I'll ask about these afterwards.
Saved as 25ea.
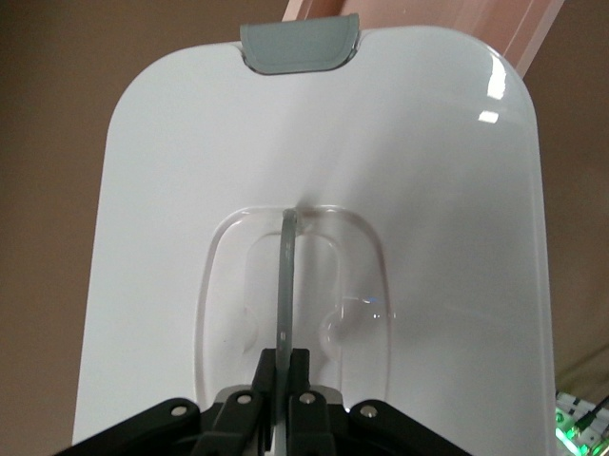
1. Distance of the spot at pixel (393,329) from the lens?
Depth: 18.8 cm.
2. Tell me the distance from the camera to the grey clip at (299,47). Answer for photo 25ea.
Its depth is about 18.9 cm.
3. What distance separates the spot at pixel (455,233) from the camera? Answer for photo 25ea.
I'd estimate 18.0 cm.
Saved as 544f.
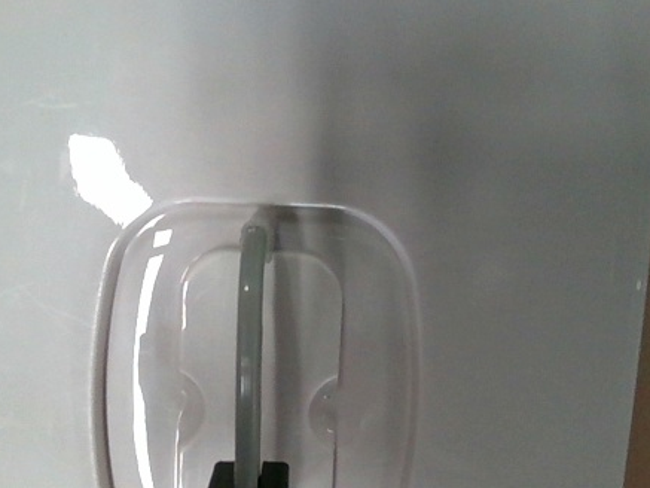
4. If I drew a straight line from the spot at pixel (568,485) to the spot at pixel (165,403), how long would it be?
Roughly 15.7 cm.
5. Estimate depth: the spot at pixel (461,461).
The camera is 21.2 cm from the spot at pixel (461,461).
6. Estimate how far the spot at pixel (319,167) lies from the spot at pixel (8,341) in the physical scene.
That's roughly 13.7 cm.
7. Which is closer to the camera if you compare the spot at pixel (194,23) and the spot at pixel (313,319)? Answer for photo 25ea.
Going with the spot at pixel (313,319).
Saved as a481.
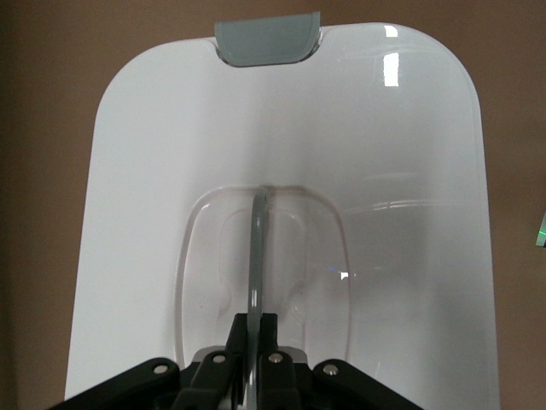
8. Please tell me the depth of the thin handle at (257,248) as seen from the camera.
Roughly 18.1 cm.
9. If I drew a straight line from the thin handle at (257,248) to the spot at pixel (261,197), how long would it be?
It comes to 3.4 cm.
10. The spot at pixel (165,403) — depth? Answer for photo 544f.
It's 21.2 cm away.
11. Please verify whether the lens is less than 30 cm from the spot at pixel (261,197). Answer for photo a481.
Yes.
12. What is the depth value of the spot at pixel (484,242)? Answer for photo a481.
Looks like 17.6 cm.
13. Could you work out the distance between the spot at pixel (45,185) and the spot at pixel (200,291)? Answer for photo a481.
It's about 34.5 cm.
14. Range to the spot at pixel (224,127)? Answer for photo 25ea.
The camera is 20.1 cm from the spot at pixel (224,127).
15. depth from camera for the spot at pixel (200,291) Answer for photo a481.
Estimated at 21.4 cm.
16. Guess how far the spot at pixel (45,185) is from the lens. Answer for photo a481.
That's 43.2 cm.
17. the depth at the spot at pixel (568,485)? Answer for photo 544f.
Roughly 22.0 cm from the viewpoint.
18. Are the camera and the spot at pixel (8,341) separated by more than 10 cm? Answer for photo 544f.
Yes.
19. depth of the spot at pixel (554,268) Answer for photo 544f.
Roughly 21.2 cm.
